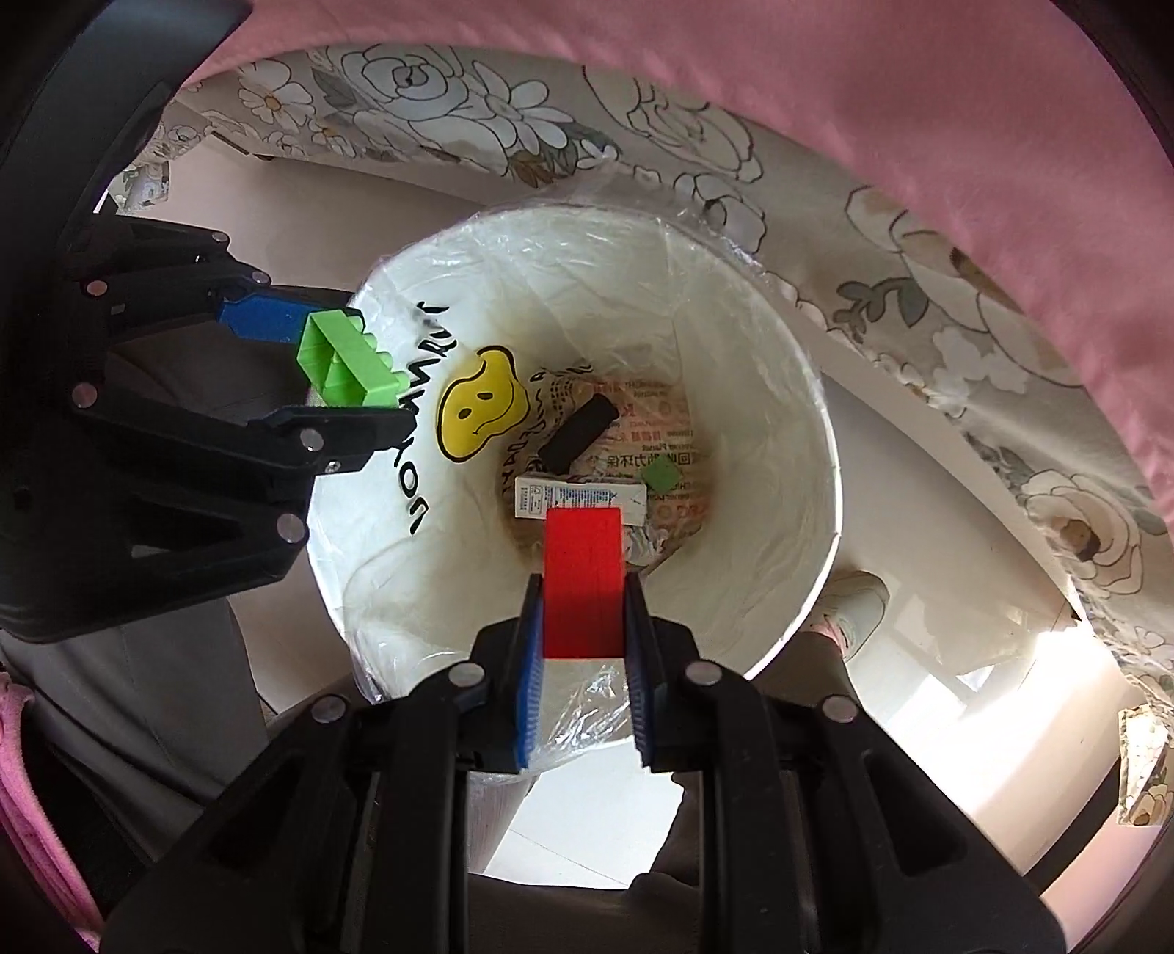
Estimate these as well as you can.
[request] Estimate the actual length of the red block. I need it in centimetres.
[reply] 3.9 centimetres
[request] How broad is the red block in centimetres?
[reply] 2.0 centimetres
